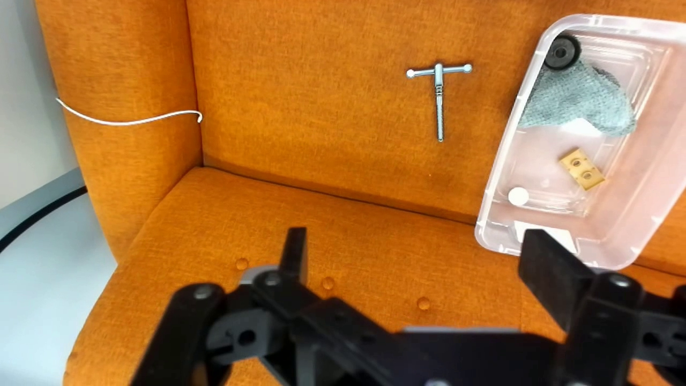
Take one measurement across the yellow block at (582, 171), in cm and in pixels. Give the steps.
Real size ≈ 8.2 cm
Endpoints: (567, 153), (596, 186)
Apparent size = √((596 - 567)² + (186 - 153)²) = 44 px
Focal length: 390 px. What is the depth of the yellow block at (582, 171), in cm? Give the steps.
Depth = focal length × real size / apparent size = 390 × 8.2 / 44 = 72.7 cm
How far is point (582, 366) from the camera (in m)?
0.075
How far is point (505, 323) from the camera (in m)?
0.692
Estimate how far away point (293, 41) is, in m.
0.746
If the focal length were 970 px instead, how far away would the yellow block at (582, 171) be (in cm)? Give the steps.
Depth = focal length × real size / apparent size = 970 × 8.2 / 44 = 180.8 cm
